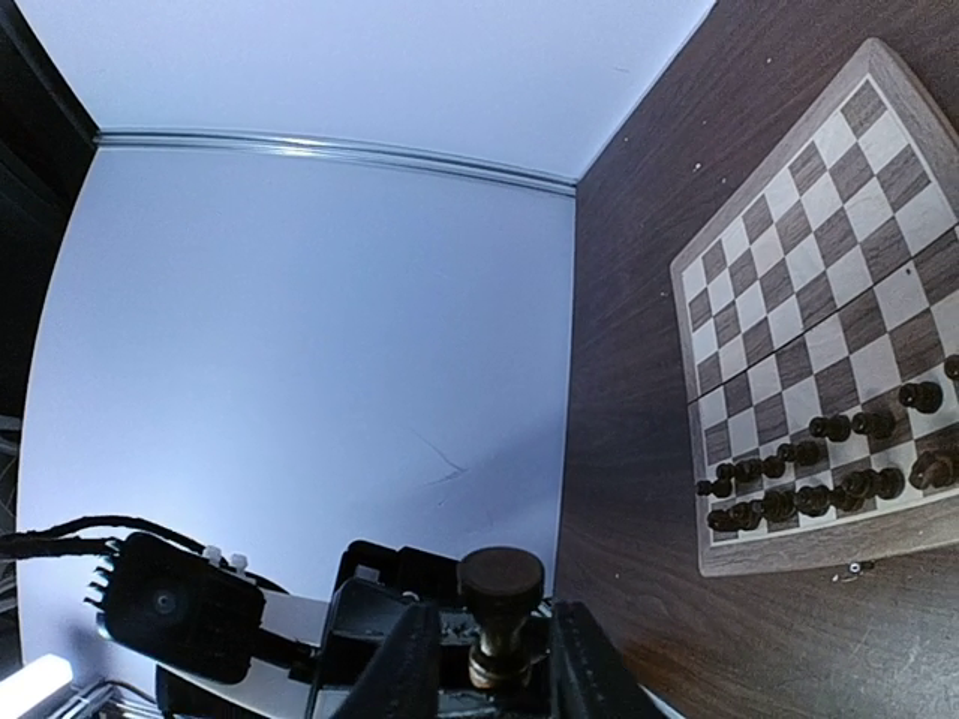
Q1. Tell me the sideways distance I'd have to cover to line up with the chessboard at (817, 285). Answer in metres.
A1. right: 0.205 metres

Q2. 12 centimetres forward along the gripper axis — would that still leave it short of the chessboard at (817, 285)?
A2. yes

